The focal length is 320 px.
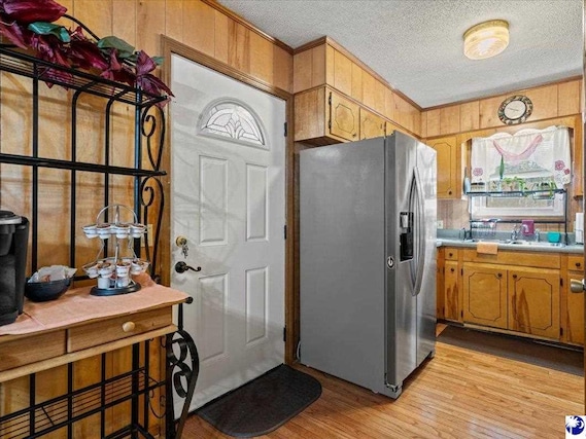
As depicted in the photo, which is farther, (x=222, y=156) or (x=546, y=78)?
(x=546, y=78)

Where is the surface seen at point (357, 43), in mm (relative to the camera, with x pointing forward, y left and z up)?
(2381, -488, 1320)

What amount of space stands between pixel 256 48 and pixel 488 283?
2.94 meters

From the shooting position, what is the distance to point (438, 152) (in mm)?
3762

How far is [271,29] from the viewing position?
2239 millimetres

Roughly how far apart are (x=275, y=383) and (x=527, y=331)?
236 cm

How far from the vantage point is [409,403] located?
198cm

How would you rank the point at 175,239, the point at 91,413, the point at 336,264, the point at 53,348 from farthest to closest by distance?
1. the point at 336,264
2. the point at 175,239
3. the point at 91,413
4. the point at 53,348

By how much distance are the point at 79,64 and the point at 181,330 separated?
1.21 meters

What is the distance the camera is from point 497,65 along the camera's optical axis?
106 inches

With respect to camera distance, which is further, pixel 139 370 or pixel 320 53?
pixel 320 53

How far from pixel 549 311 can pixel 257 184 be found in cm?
277

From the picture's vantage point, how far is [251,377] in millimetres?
2259

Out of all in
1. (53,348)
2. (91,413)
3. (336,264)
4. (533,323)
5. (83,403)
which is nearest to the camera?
(53,348)

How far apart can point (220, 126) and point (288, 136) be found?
1.97ft

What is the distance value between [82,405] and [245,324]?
38.3 inches

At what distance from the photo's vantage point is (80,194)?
1.50 m

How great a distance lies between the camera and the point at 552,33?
7.18 feet

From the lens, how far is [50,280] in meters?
1.22

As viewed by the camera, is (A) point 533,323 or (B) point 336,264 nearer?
(B) point 336,264

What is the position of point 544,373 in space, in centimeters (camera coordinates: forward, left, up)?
(230, -186, -114)

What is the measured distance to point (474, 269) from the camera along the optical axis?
10.3 feet

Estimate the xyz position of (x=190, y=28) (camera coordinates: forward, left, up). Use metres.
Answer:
(1.88, 0.59, 1.11)
